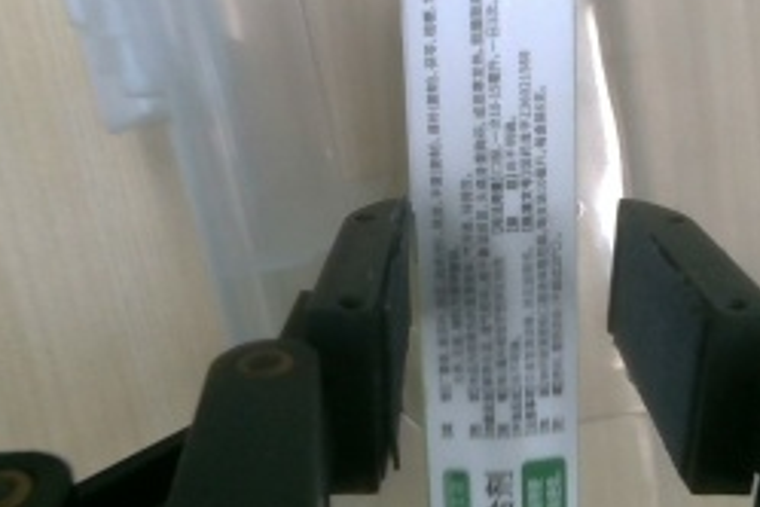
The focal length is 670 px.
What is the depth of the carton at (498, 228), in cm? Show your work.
Physical size: about 2.2 cm
Endpoints: (417, 230), (576, 228)
Apparent size = sqrt((576 - 417)^2 + (230 - 228)^2) = 159 px
Depth = focal length * physical size / apparent size = 670 * 2.2 / 159 = 9.3 cm
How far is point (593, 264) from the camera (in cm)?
21.8
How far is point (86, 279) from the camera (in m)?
0.214
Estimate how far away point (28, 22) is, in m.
0.196
